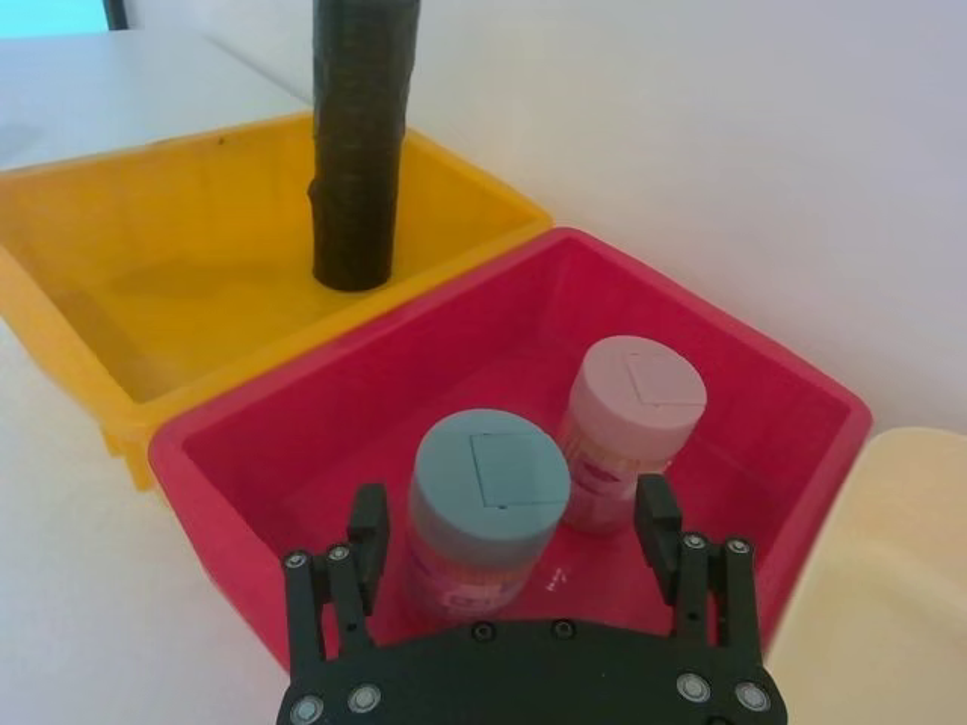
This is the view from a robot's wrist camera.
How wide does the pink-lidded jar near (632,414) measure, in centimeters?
About 4.4 cm
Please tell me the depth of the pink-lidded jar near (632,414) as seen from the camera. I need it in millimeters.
About 212 mm
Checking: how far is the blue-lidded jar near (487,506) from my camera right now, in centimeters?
About 17.2 cm
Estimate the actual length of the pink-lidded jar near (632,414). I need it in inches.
About 3.3 in
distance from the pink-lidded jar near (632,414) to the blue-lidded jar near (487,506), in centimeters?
About 6.9 cm
